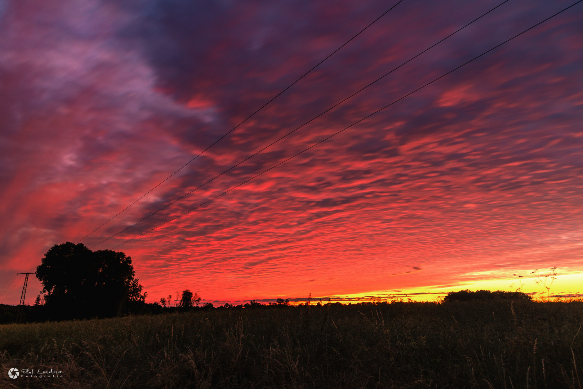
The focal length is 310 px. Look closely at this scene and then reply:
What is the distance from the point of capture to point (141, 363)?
24.4ft

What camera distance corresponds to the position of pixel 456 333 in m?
8.18

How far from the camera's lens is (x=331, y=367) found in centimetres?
690

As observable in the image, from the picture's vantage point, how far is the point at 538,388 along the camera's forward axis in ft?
16.8

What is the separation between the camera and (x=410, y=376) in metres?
6.10

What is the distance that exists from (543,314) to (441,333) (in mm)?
4826

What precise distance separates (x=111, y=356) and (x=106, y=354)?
1.22ft

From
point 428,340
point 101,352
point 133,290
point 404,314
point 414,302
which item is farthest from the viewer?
point 133,290

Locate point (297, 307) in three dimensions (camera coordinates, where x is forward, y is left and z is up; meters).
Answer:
(19.61, -0.38, -7.15)

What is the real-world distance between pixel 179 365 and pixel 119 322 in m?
13.7

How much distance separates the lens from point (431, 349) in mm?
7188

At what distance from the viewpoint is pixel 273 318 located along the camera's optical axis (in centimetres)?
1245

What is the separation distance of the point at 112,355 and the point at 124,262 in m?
43.9

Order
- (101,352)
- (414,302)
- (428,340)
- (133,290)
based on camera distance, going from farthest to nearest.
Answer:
(133,290) > (414,302) > (101,352) > (428,340)

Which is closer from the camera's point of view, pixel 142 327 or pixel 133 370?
pixel 133 370

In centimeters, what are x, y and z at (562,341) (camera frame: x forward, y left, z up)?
(625, -548, -297)

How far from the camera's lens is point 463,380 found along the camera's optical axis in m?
5.52

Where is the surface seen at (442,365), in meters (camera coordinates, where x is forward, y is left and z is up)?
(6.42, -3.13, -3.54)

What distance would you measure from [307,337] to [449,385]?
13.1 feet

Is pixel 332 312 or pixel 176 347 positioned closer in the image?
pixel 176 347

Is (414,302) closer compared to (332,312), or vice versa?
(332,312)

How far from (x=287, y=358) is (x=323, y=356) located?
3.83 ft

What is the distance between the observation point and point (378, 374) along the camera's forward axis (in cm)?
623
